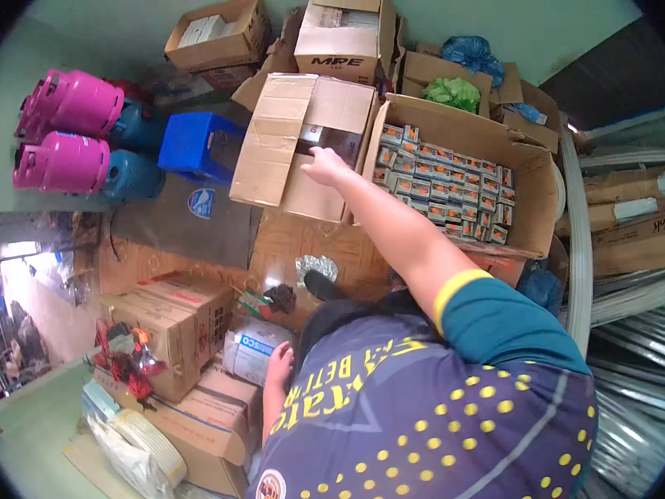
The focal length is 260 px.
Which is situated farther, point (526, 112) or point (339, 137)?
point (526, 112)

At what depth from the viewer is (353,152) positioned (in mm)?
834

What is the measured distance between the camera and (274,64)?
36.84 inches

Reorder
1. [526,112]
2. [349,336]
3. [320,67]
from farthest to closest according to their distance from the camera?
1. [526,112]
2. [320,67]
3. [349,336]

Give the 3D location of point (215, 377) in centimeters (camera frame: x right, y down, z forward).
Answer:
(-63.7, 69.3, 115.7)

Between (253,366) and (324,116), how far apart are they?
1147mm

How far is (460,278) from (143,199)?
1.916 metres

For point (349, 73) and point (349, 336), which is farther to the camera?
point (349, 73)

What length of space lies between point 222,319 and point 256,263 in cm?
39.2

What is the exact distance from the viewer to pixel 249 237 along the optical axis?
4.781 ft

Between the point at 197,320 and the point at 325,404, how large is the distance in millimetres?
1022

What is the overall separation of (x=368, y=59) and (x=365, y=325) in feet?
2.838

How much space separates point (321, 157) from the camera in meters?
0.530

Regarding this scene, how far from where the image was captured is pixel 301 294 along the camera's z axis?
4.800ft

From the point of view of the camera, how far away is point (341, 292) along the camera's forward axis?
1.450 m

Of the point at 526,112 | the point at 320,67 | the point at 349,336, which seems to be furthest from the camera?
the point at 526,112

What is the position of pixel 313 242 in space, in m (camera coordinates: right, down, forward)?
(-0.106, -0.042, 1.461)

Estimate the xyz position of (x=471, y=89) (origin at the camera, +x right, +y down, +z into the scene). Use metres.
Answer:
(0.646, -0.754, 0.890)

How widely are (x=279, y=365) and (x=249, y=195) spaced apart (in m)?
0.469

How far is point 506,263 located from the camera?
34.48 inches

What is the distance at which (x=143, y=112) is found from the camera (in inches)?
40.94

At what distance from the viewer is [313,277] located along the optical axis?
4.758ft
